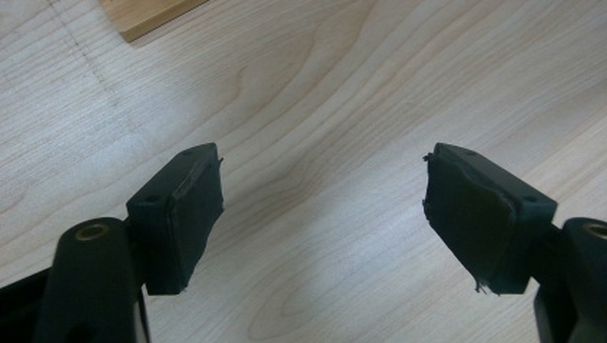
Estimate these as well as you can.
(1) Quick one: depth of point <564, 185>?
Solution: 0.197 m
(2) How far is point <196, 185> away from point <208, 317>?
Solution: 0.112 m
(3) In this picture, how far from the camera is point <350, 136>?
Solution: 0.184 m
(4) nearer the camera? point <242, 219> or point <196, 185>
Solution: point <196, 185>
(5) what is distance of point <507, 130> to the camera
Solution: 0.196 m
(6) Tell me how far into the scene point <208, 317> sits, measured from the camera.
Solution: 0.166 m
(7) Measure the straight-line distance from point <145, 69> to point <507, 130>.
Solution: 0.223 m
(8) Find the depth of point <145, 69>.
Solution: 0.175 m
